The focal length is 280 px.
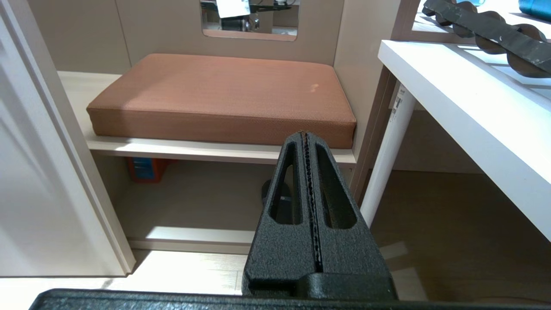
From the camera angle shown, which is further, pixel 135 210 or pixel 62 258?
pixel 135 210

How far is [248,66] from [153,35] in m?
0.373

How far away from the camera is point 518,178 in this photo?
23.6 centimetres

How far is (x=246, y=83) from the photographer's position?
2.708ft

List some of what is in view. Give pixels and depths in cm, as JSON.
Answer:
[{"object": "cushioned bench", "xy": [224, 95], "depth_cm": 75.6}]

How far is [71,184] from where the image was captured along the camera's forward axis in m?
0.637

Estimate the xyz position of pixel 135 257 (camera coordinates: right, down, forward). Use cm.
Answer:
(-45.9, 32.8, 90.3)

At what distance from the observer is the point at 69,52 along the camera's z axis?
1.012m

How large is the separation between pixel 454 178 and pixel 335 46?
83.4 centimetres

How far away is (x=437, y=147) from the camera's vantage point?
4.095 ft

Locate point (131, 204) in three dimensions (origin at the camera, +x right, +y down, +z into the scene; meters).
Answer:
(-0.520, 0.172, 0.999)

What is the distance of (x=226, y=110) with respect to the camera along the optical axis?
2.258 feet

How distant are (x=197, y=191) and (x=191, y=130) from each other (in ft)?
1.365

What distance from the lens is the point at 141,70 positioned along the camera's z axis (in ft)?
2.833

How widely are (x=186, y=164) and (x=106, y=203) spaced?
1.519 ft

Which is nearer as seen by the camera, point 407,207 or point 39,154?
point 39,154

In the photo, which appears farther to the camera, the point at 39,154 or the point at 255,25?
the point at 255,25

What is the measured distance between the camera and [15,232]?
0.728 meters
